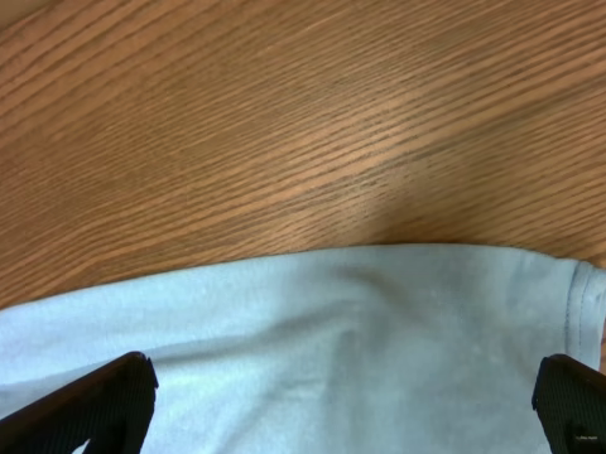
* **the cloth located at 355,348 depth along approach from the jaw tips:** 10.8 centimetres
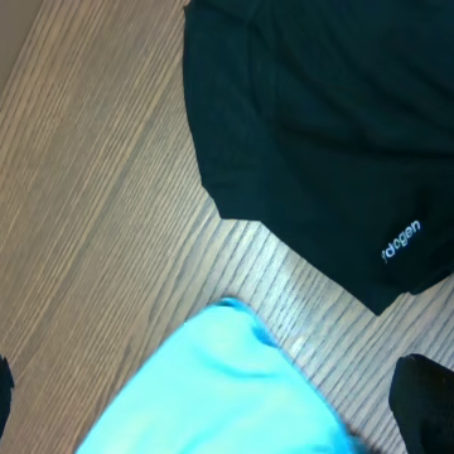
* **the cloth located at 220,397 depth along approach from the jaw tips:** 17.8 centimetres
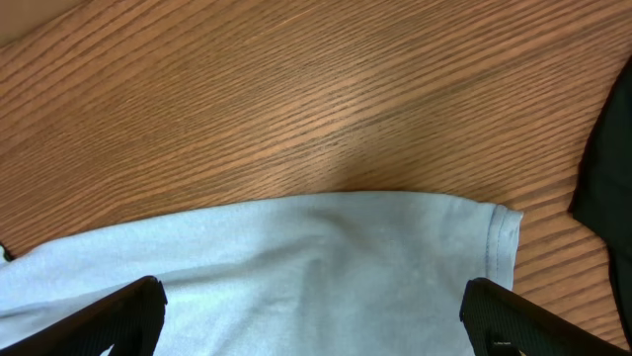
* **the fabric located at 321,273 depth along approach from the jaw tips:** 10.6 centimetres
